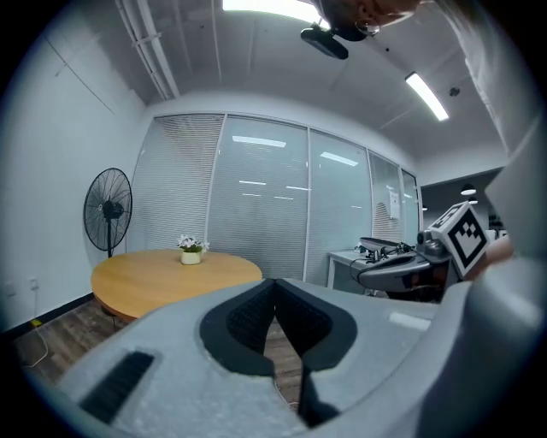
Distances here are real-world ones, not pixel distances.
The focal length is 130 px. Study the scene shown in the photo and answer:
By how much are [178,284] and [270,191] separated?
116.5cm

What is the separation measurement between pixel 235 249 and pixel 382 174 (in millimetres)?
2600

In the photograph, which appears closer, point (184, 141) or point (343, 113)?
point (184, 141)

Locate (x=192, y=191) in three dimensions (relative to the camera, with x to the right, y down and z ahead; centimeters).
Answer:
(-85.0, -25.8, 122.2)

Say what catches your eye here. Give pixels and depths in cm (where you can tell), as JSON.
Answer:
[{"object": "floor fan", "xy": [108, 209]}, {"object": "small flower pot", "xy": [191, 251], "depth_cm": 74.0}]

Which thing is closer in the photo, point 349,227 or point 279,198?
point 279,198

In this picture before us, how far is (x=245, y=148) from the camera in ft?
4.474

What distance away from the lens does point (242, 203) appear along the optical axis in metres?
1.324

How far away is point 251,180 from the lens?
135.6 cm

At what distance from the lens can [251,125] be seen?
139.6cm

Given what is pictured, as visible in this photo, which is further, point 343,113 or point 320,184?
point 343,113

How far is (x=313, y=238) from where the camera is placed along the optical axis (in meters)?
1.455

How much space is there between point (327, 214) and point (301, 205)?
0.368m

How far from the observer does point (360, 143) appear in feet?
5.689

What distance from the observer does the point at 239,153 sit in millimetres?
1348

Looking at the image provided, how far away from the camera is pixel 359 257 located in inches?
46.11

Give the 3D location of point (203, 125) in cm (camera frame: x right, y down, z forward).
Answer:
(-85.3, -111.3, 128.2)

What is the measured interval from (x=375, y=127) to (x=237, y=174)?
2.899 metres
